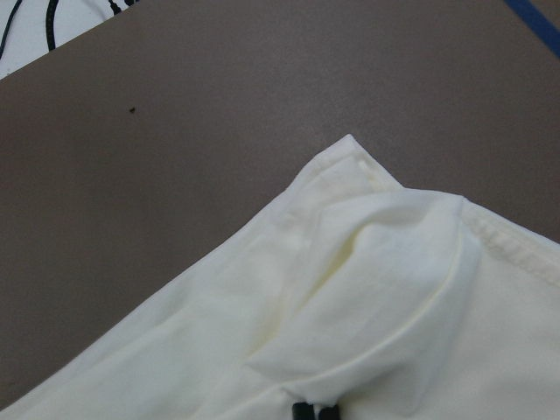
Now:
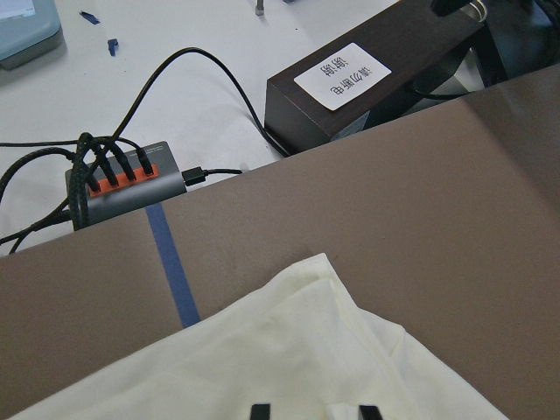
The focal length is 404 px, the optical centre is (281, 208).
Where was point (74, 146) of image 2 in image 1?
out of view
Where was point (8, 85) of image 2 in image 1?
out of view
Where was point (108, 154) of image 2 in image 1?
out of view
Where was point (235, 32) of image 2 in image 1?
out of view
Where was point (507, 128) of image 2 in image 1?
out of view
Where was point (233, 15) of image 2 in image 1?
out of view
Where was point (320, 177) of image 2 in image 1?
out of view
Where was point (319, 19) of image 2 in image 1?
out of view
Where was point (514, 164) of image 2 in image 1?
out of view
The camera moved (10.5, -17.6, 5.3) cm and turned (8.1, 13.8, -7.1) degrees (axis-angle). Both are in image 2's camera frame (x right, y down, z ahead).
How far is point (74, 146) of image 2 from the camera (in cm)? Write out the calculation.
In image 1: out of view, so can't triangulate
Depth ≈ 39.2 cm
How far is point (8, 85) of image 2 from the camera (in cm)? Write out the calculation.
In image 1: out of view, so can't triangulate
Depth ≈ 42.1 cm
